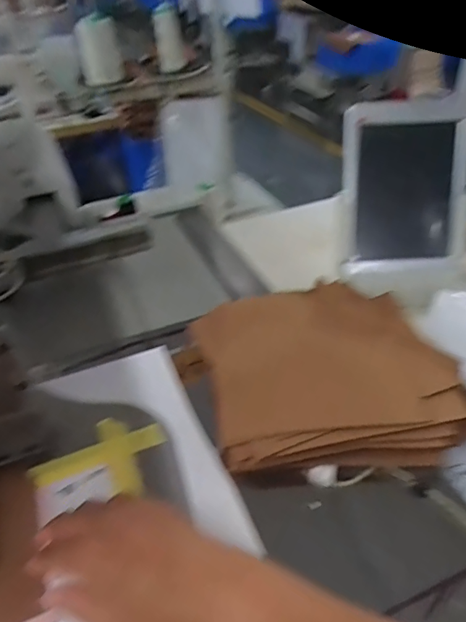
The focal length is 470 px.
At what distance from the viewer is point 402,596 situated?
0.351 m

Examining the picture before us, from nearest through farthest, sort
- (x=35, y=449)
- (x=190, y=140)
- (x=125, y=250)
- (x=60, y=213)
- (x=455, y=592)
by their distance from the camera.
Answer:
(x=455, y=592), (x=35, y=449), (x=125, y=250), (x=60, y=213), (x=190, y=140)

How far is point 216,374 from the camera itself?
0.486 meters

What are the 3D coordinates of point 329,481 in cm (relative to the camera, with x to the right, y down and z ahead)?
(8.5, 15.0, 41.1)

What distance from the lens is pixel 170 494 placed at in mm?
405

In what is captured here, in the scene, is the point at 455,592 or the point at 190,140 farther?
the point at 190,140

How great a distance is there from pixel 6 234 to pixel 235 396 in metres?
0.542

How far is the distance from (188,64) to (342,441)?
2.730ft

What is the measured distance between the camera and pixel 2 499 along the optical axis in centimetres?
40.9

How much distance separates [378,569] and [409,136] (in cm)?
49.9

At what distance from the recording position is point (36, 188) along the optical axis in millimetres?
771

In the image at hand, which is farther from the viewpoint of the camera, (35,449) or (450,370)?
(450,370)

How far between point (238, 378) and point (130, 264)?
0.933ft

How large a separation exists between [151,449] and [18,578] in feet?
0.472

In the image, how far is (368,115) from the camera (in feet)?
1.846

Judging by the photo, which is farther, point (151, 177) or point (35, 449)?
point (151, 177)

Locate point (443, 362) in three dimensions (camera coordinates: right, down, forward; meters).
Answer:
(0.229, 0.055, 0.509)

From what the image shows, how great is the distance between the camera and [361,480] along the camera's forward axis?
41.8cm

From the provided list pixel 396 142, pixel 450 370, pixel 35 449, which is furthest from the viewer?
pixel 396 142

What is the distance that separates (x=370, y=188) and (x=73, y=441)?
47.2 centimetres

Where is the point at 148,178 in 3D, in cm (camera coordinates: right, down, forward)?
(-18.3, -28.6, 101.6)

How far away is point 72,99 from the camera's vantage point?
177.1cm

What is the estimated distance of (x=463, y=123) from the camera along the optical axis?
56.2cm
